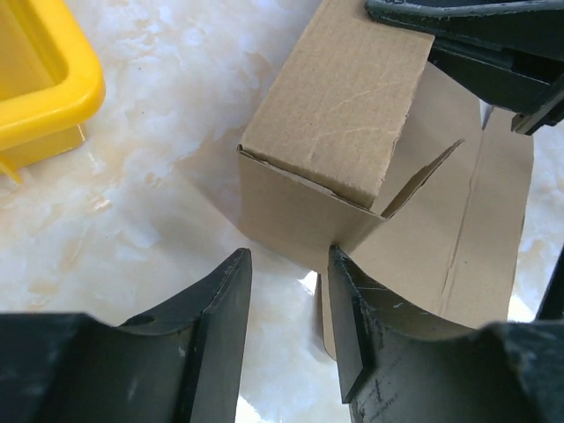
The range offset of the surface at (222, 93) beyond the surface at (11, 195) is 52 millimetres.
The depth of the surface at (438, 130) is 273 millimetres.
The surface at (104, 65) appears at a camera distance of 195 millimetres.
The image puts the surface at (130, 14) at a depth of 209 millimetres.
The z-distance from the camera to the surface at (253, 187) is 131 millimetres.
From where the picture was taken, the surface at (394, 133) is about 115 millimetres away.
Straight-line distance, the surface at (222, 93) to the surface at (253, 187): 111 millimetres.
